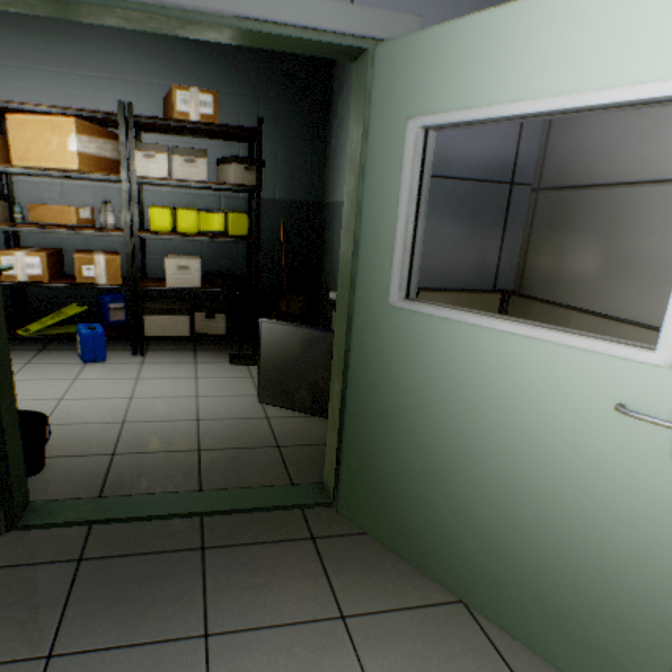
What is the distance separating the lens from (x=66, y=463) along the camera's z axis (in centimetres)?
276

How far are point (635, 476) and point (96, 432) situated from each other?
3.02 metres

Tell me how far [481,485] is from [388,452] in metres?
0.46

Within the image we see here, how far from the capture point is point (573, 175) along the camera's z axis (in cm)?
218

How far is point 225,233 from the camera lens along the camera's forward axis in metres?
5.09

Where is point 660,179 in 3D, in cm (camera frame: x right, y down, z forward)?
(108, -51, 179)

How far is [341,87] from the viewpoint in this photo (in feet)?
17.3

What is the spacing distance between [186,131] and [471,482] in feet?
15.5

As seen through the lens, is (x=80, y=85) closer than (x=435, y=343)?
No

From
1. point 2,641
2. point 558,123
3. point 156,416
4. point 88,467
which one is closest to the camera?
point 2,641

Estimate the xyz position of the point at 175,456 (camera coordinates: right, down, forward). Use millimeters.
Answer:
(-981, 739, 2959)

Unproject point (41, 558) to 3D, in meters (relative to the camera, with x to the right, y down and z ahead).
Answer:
(-1.23, 0.93, 1.97)

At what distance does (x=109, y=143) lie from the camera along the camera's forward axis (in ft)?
16.0

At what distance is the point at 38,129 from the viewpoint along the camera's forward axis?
14.3ft

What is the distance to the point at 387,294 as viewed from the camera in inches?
81.5

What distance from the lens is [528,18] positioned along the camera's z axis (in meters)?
1.57

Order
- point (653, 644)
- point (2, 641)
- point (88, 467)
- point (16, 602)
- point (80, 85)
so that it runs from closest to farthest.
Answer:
point (653, 644)
point (2, 641)
point (16, 602)
point (88, 467)
point (80, 85)

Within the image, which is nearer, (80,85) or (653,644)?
(653,644)

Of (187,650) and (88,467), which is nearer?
(187,650)

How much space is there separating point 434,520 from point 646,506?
794 mm

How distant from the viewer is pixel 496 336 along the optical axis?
1.71 metres

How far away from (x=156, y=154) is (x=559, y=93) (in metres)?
4.16

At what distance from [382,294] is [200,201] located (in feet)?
13.3
